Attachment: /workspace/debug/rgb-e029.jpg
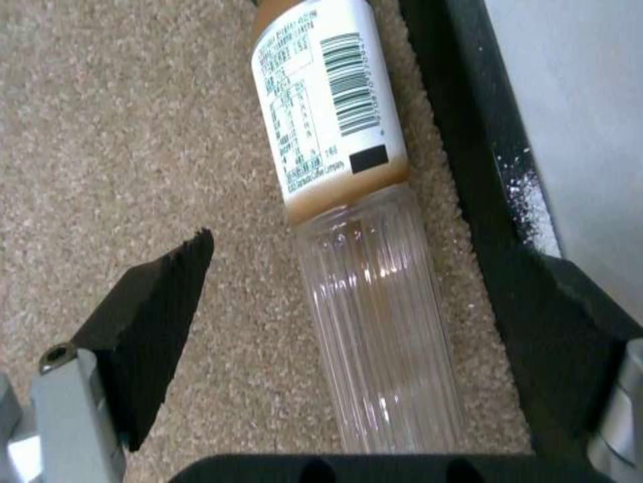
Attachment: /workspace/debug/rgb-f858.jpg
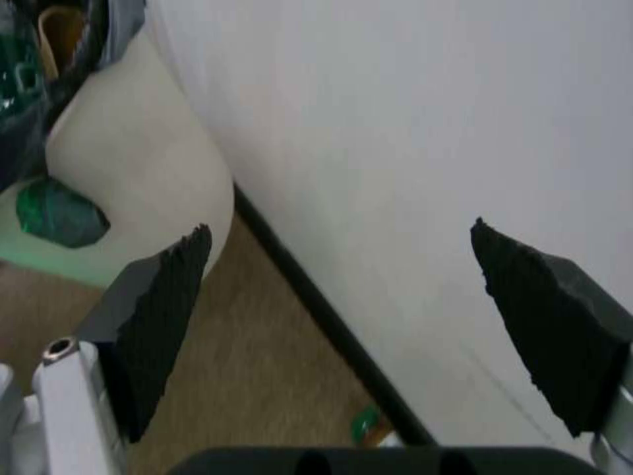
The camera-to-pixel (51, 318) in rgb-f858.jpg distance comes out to 51.2 centimeters.
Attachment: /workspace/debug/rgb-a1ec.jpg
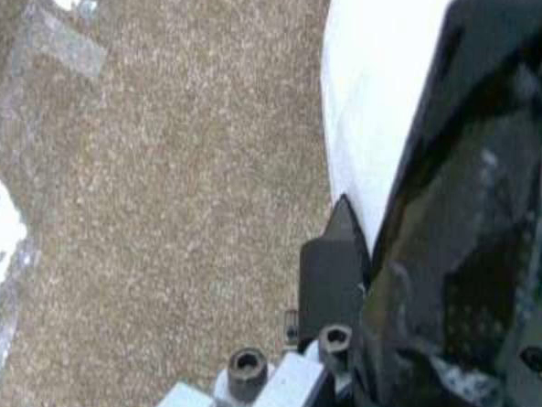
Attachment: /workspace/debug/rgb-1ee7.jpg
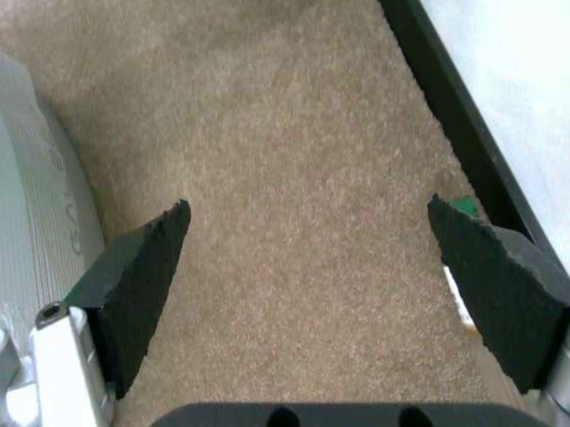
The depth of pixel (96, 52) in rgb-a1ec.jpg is 29.9 centimeters.
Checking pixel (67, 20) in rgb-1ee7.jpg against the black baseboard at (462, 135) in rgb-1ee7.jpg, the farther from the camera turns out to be pixel (67, 20) in rgb-1ee7.jpg.
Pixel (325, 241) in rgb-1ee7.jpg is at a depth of 34.8 centimeters.
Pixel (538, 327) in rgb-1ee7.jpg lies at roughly 7.5 centimeters from the camera.
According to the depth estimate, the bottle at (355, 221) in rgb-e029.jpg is 11.9 centimeters from the camera.
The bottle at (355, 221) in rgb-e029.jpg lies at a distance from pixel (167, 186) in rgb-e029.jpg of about 11.2 centimeters.
